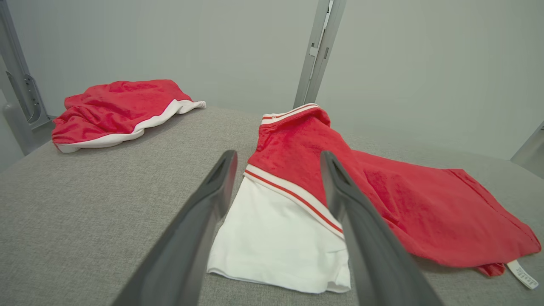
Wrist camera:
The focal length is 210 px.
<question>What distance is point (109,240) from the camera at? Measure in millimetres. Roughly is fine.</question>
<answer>approximately 180 millimetres</answer>
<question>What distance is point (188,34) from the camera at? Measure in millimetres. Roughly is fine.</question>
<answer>approximately 643 millimetres</answer>
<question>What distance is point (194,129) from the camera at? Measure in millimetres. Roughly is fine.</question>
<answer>approximately 350 millimetres</answer>
